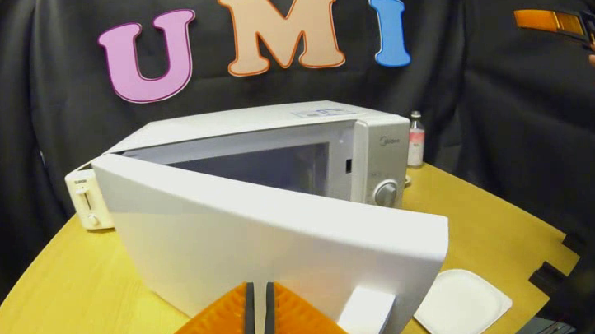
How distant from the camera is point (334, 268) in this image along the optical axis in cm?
12.3

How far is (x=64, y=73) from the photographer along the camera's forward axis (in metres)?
0.53

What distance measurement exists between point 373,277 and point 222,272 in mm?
110

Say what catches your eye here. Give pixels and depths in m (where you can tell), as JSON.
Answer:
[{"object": "microwave oven", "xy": [310, 143]}, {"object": "bench", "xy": [79, 299], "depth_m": 0.263}, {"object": "toaster", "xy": [86, 197], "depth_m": 0.451}, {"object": "white plate", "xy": [460, 305], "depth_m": 0.259}]

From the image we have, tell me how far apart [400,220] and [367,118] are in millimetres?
235

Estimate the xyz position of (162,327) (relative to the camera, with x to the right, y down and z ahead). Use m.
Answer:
(-0.173, 0.249, 0.257)

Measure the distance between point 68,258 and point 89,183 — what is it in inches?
7.86

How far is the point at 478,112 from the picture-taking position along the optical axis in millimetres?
845

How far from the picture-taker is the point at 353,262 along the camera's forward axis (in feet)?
0.38

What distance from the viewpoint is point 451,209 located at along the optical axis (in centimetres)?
51.8

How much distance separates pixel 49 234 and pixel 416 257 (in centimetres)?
99.8

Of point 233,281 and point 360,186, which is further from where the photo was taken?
point 360,186

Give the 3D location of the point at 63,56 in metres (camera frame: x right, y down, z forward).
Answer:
(-0.714, -0.413, 0.505)

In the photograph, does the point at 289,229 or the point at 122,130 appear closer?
the point at 289,229

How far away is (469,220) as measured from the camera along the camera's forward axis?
471mm

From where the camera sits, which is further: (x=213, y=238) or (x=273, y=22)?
(x=273, y=22)

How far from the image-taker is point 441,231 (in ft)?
0.35

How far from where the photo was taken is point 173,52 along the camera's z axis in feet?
2.04
